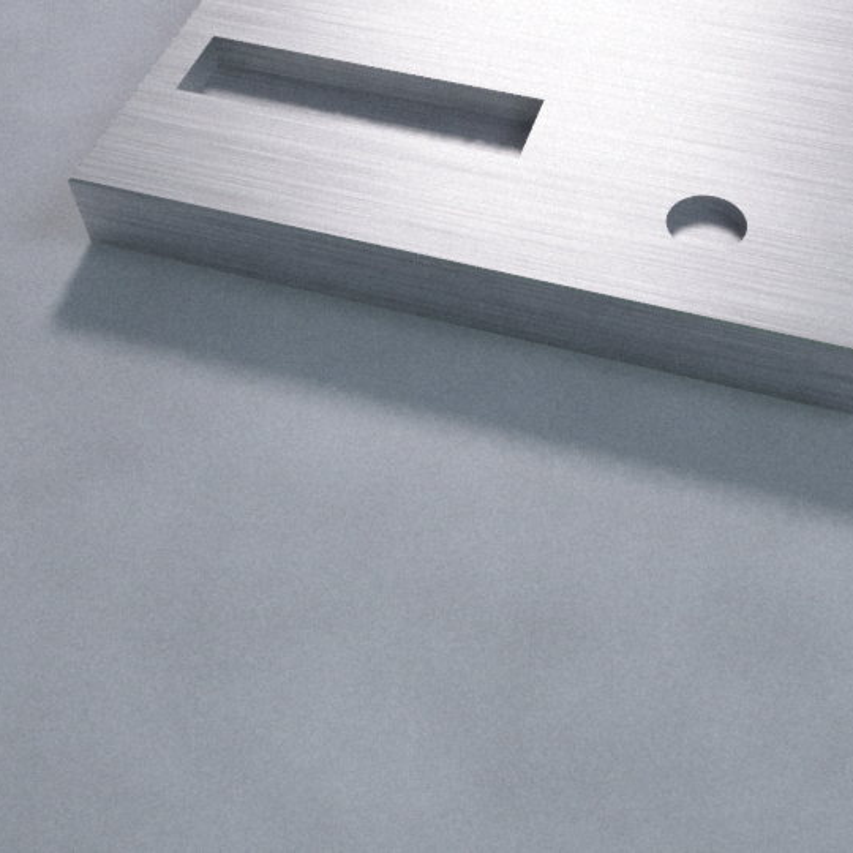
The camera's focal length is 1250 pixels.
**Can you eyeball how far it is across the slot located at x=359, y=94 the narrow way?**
About 1.7 centimetres

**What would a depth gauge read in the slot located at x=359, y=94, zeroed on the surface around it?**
About 0.6 centimetres

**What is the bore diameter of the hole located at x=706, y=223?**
About 1.4 centimetres

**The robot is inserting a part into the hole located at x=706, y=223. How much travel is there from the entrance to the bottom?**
About 0.3 centimetres

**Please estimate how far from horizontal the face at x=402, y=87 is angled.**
About 90 deg

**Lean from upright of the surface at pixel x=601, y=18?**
About 90 deg

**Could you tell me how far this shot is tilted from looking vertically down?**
About 37 deg

